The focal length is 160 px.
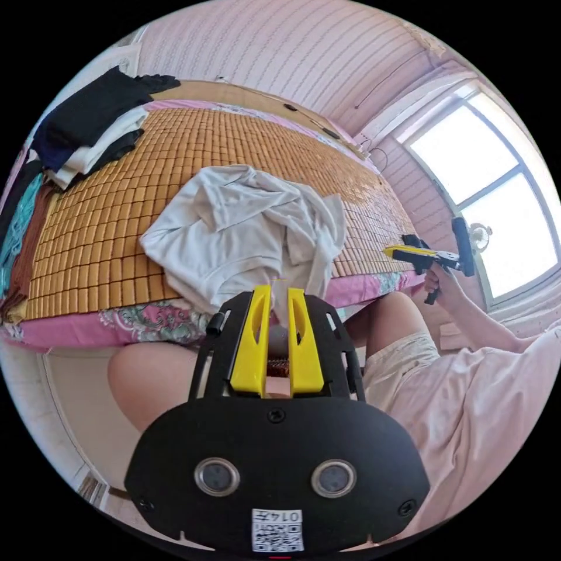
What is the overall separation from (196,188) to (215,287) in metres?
0.228

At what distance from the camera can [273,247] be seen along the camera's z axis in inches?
13.69

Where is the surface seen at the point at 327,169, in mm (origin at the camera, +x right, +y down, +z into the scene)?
(202, -540, 644)

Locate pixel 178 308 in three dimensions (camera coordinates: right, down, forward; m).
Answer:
(-0.177, 0.038, 0.242)

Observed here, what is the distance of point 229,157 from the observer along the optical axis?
39.1 centimetres

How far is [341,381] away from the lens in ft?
0.200

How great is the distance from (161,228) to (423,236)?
2.315 m

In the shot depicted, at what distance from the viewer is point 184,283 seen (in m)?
0.240

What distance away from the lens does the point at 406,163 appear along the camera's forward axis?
1.443 meters

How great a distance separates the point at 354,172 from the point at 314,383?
45.52 inches

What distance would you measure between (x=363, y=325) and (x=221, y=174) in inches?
28.39

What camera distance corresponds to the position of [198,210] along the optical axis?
11.12 inches

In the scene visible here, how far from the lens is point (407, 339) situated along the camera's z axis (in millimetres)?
403

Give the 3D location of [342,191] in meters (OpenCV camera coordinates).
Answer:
(0.249, -0.404, 0.616)

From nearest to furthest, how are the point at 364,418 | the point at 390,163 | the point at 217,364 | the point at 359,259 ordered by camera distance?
the point at 364,418
the point at 217,364
the point at 359,259
the point at 390,163

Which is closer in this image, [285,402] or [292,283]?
[285,402]

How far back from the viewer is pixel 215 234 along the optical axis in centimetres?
29.3

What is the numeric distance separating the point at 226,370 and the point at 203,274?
0.226 metres

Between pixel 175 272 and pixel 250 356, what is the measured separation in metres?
0.228

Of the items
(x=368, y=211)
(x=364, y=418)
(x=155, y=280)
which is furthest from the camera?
(x=368, y=211)

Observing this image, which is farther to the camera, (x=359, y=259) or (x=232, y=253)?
(x=359, y=259)

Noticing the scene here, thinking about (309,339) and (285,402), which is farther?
(309,339)

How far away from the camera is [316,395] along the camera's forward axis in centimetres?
6.0
